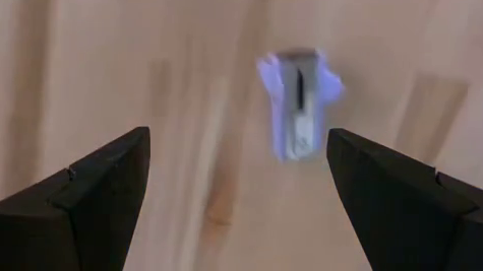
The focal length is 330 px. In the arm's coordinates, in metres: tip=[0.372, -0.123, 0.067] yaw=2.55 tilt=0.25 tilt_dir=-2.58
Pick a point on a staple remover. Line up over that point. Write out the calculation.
Staple remover: pixel (299, 102)
Going straight down, the gripper lands at: (218, 114)
Error right in the picture: about 0.038 m
Error up in the picture: about 0.008 m
Picture right, in the arm's axes = (cos(yaw), sin(yaw)) = (cos(2.55), sin(2.55)) = (-0.830, 0.558)
Picture up, in the arm's axes = (-sin(yaw), cos(yaw)) = (-0.558, -0.830)
Move = error right * picture right + error up * picture up = 0.038 * (-0.830, 0.558) + 0.008 * (-0.558, -0.830) = (-0.036, 0.015) m
New position = tip + move = (0.372, -0.123) + (-0.036, 0.015) = (0.336, -0.108) m
Distance to move = sqrt((-0.036)^2 + 0.015^2) = 0.039 m
Lined up before moving (within 0.02 m)? 0.039 >= 0.02, so no
